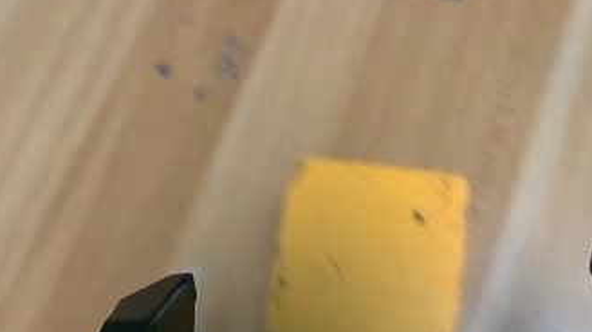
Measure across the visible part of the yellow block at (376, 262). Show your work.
Actual size ~ 4.6 cm
Opposite edges: (275, 253), (464, 271)
Size in pixels = sqrt((464 - 275)**2 + (271 - 253)**2) = 190 px
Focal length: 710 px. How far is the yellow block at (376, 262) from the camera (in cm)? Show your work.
Distance from the camera = focal length * actual size / size in pixels = 710 * 4.6 / 190 = 17.2 cm
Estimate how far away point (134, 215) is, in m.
0.20
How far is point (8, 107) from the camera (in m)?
0.22
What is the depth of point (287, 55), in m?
0.21
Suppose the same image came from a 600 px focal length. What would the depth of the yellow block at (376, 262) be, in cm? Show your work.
Distance from the camera = focal length * actual size / size in pixels = 600 * 4.6 / 190 = 14.5 cm
